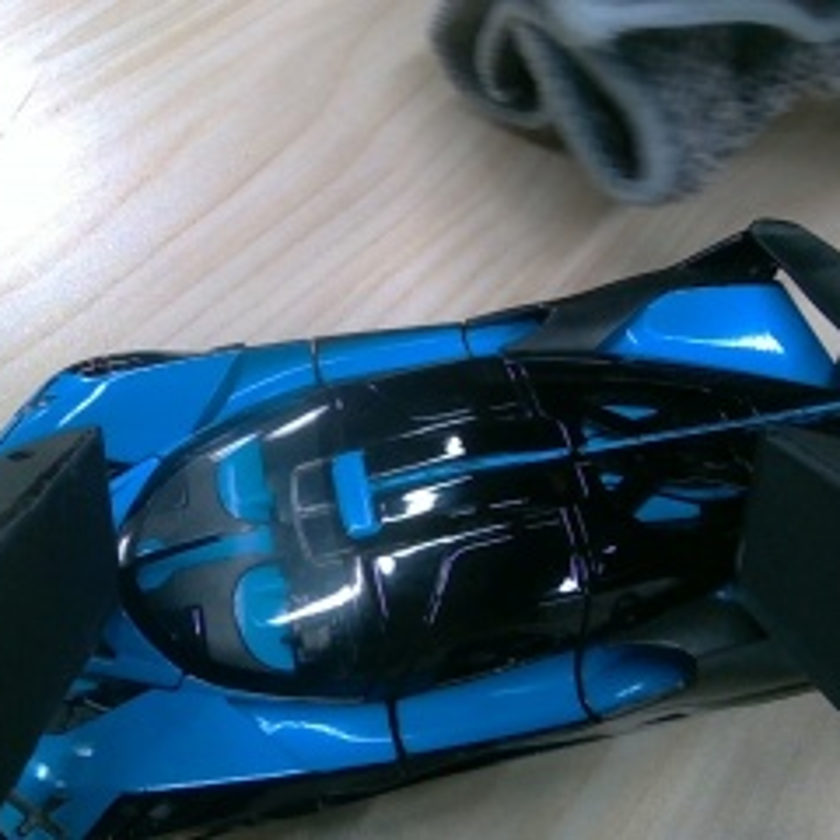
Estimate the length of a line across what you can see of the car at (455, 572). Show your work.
Actual size ≈ 6.2 cm
Edges: (407, 331), (493, 756)
Apparent size = √((493 − 407)² + (756 − 331)²) = 434 px
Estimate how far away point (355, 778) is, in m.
0.089
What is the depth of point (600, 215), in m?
0.168
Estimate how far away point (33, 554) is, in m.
0.073
